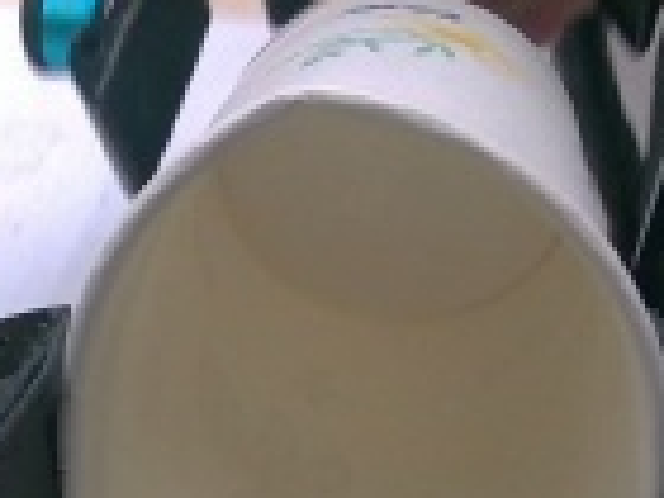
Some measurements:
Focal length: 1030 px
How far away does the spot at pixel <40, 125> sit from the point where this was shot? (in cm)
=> It's about 41.1 centimeters away.
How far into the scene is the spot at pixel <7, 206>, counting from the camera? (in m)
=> About 0.358 meters.
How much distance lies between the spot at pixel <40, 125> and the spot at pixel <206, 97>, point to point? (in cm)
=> Straight line: 7.1 centimeters.
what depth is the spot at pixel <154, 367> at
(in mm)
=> Looks like 102 millimeters.
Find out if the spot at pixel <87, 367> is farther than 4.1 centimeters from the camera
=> Yes
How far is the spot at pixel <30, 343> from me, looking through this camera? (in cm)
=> Estimated at 9.5 centimeters.
